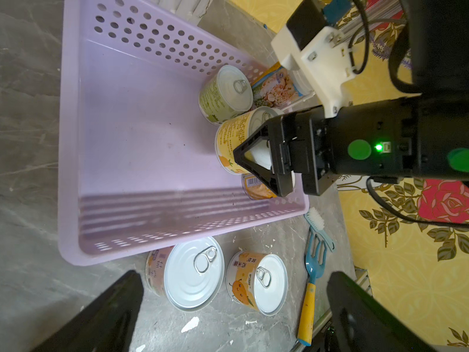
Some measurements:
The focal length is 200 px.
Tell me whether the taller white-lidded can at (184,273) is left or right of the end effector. Left for the taller white-lidded can at (184,273).
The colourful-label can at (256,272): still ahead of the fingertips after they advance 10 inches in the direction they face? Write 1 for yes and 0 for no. 0
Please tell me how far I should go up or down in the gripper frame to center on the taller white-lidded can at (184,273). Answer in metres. It's 0.100 metres down in the gripper's frame.
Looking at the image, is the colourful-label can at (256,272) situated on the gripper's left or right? The answer is right.
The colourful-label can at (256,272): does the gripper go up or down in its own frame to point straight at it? It's down in the gripper's frame.
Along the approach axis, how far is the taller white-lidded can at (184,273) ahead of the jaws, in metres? About 0.080 metres, forward only.
